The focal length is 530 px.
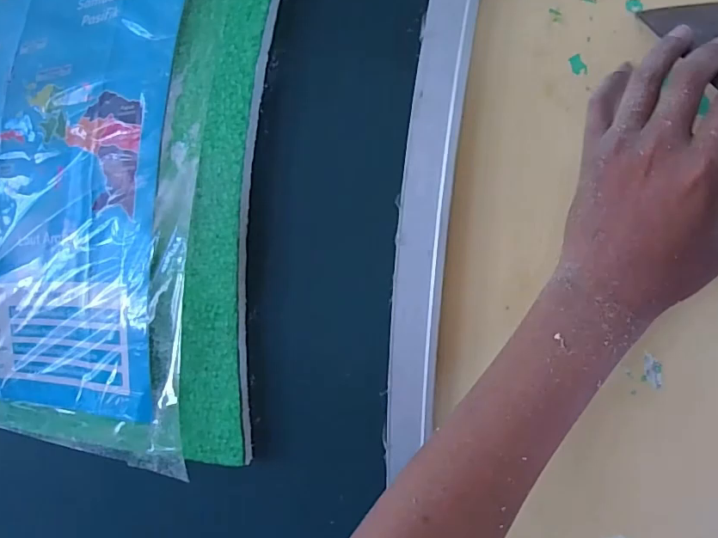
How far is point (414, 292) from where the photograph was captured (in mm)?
270

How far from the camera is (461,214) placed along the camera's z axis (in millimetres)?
274

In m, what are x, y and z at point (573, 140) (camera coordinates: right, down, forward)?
(0.106, -0.070, 0.254)

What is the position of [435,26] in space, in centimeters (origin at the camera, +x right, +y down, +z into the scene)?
(3.0, -12.6, 25.3)

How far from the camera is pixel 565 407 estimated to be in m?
0.212

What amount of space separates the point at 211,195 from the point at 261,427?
132 mm

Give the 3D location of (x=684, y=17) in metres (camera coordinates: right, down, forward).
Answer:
(0.160, -0.149, 0.228)

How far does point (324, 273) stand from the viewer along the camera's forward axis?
0.280 metres

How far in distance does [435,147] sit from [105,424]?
244mm

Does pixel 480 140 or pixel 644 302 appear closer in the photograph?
pixel 644 302

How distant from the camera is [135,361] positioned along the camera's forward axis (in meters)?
0.282

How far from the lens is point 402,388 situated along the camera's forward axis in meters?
0.277

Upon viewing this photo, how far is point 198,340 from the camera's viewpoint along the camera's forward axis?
28.4cm

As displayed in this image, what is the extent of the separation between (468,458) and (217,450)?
15.7 cm

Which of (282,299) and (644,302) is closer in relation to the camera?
(644,302)

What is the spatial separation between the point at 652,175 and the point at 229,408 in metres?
0.244

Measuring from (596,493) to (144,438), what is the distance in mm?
276

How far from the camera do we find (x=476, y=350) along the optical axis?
0.920 ft

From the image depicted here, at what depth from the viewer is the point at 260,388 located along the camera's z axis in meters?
0.296

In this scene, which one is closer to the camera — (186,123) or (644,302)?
(644,302)

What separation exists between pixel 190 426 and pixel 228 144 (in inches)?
6.11
